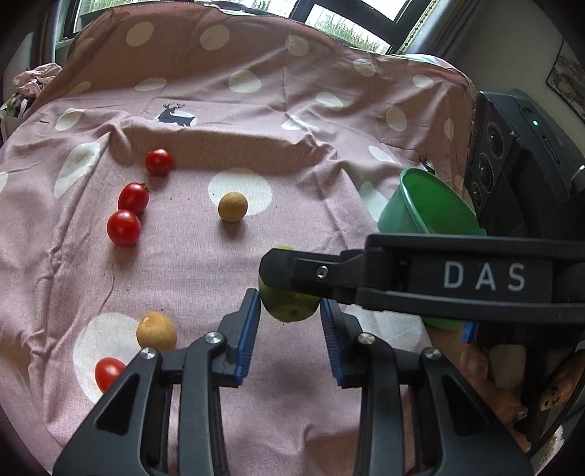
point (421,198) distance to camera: 0.28 meters
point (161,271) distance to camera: 0.14 meters
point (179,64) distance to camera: 0.32 meters
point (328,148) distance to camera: 0.27 meters
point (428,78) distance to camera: 0.45 meters
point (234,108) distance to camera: 0.32 meters
